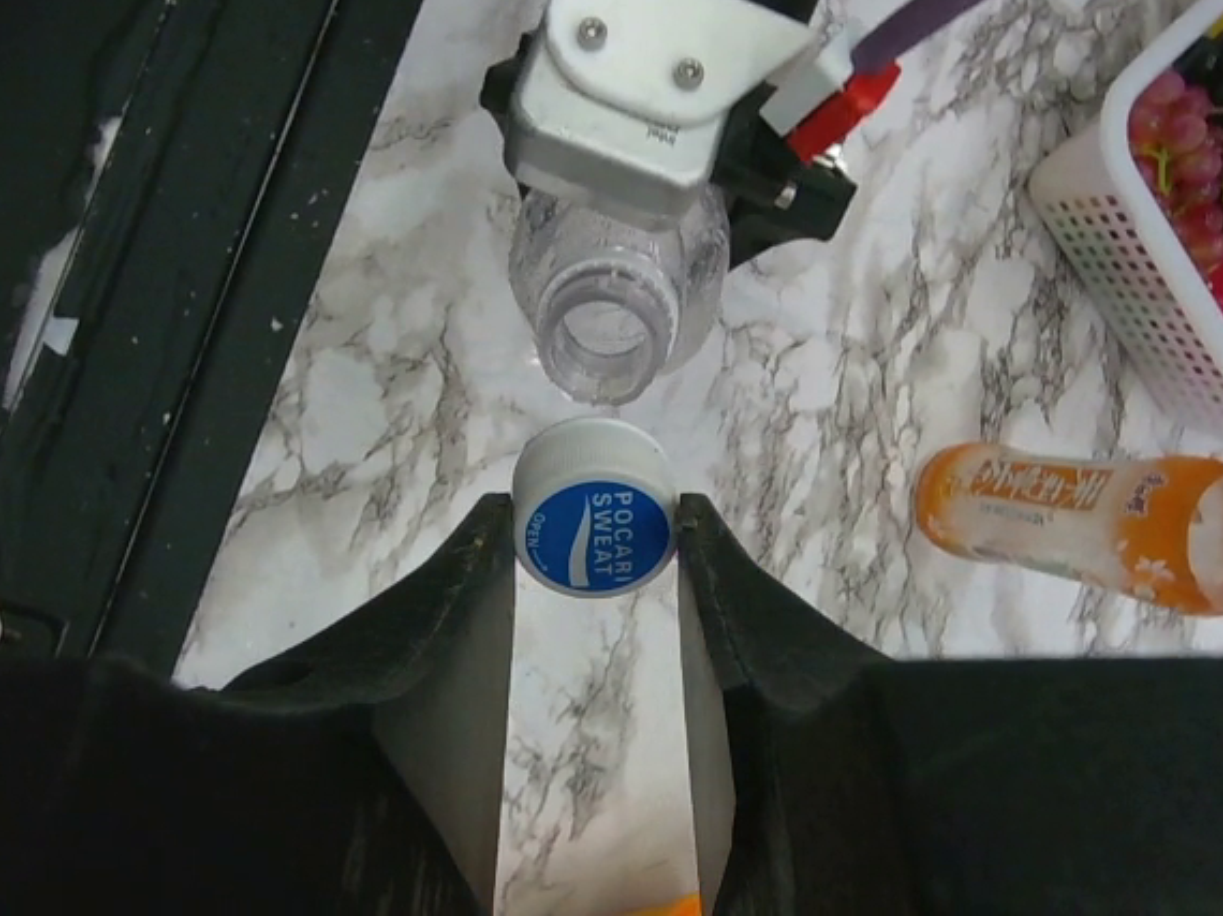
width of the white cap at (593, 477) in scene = 2.7 cm
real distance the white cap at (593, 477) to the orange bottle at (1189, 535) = 28.0 cm
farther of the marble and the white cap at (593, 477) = the marble
